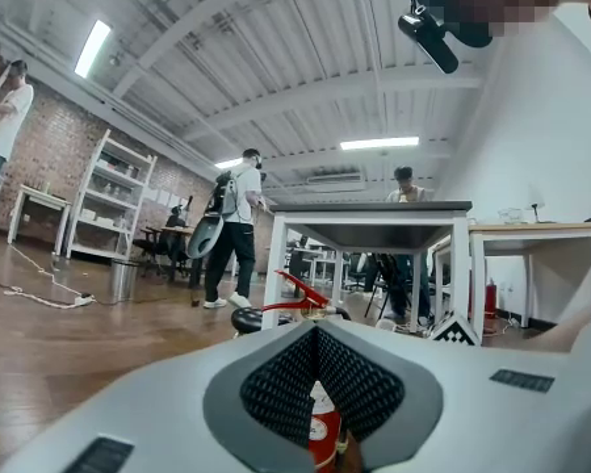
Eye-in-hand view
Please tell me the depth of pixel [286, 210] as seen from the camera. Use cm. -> 84.8 cm
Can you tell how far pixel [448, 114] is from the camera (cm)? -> 221.8 cm
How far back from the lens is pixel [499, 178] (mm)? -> 1604 mm
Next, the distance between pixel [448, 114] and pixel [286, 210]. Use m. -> 3.282 m
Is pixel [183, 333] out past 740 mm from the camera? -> yes
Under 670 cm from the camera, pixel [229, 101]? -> yes
